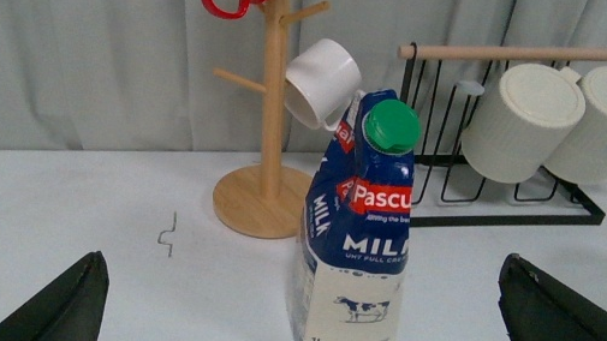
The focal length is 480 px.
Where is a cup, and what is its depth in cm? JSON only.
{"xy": [524, 118], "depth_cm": 41.6}
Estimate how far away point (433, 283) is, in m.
0.44
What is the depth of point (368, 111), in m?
0.29
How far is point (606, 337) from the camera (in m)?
0.07
